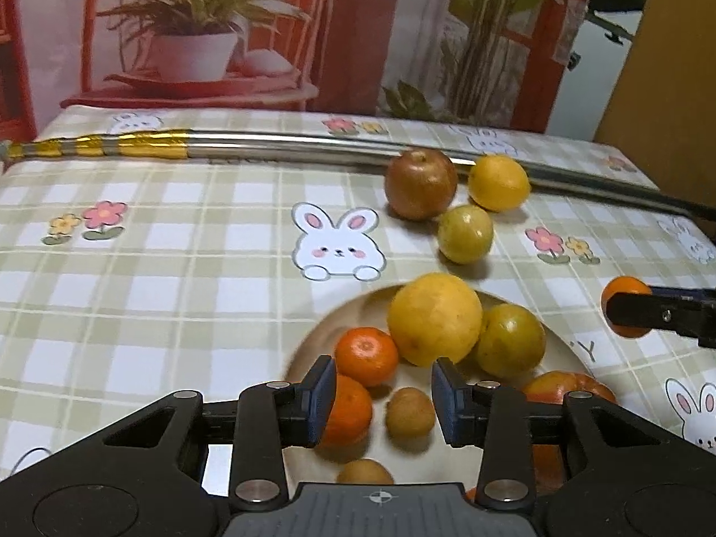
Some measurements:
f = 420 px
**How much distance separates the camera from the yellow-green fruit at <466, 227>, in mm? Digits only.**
320

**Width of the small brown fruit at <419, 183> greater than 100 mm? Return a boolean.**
False

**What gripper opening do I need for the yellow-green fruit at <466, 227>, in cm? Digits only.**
4.4

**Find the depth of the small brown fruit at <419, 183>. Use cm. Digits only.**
34.2

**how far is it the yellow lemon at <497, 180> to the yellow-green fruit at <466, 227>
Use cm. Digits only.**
9.3

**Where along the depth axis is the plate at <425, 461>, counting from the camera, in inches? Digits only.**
8.4

